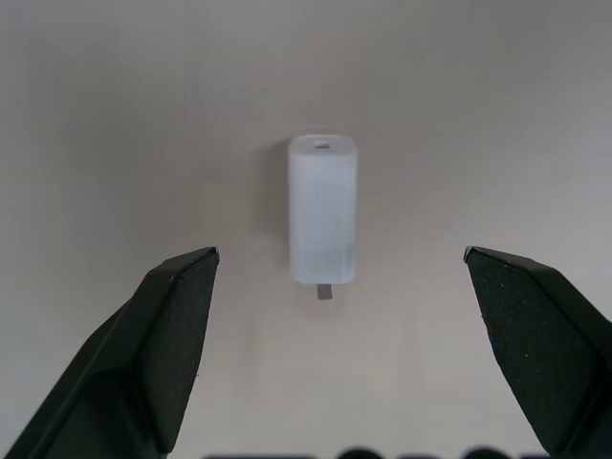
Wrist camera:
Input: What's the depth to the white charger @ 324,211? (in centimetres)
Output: 12.6 centimetres
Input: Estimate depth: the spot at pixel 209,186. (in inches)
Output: 6.2 inches
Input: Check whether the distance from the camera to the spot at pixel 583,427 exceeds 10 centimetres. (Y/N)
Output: N
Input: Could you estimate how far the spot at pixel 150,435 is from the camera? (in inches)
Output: 2.6 inches
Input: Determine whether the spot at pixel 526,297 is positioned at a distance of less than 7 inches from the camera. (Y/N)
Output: Y
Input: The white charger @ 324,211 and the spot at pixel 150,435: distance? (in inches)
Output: 3.2 inches
